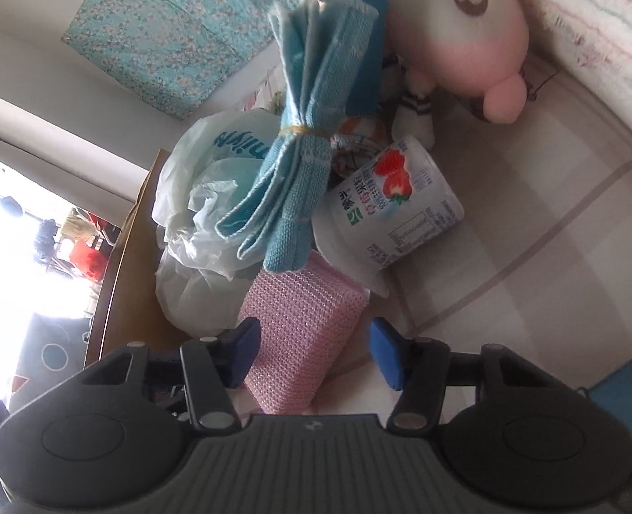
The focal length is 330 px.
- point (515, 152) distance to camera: 15.0 centimetres
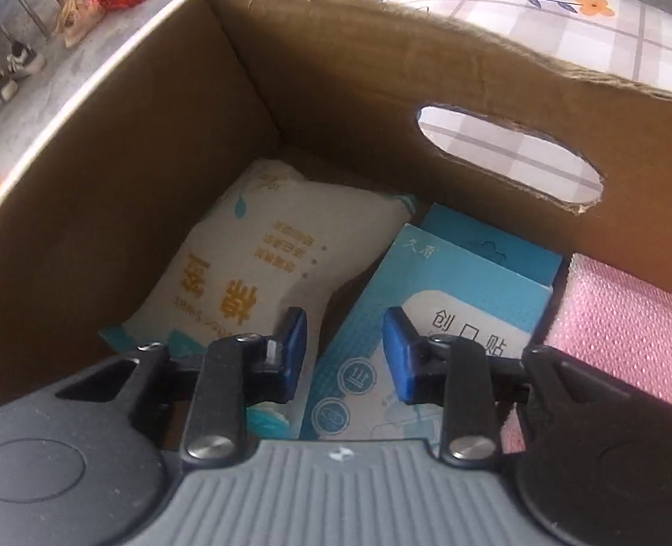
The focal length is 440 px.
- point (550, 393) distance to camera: 7.2 centimetres
